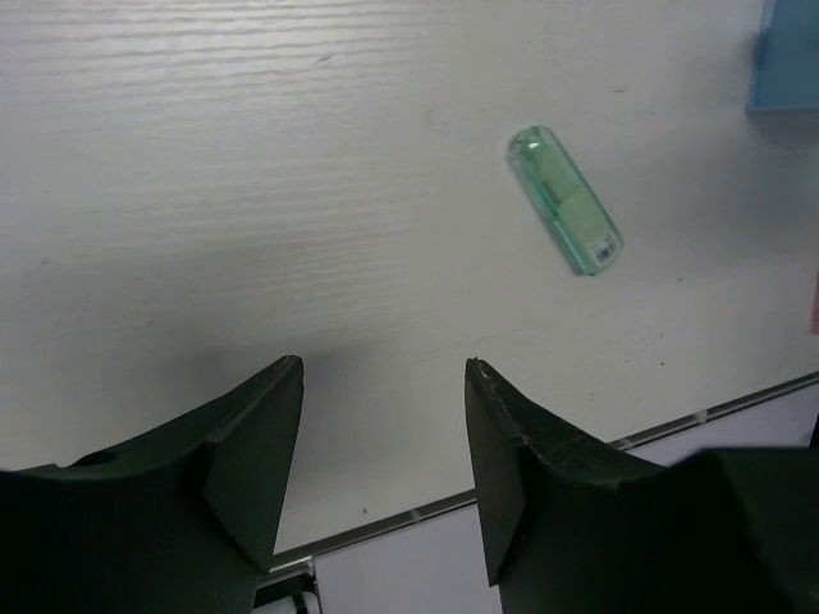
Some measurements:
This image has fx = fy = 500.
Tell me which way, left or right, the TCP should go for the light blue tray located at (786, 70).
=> Right
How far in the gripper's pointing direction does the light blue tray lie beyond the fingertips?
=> About 179 mm
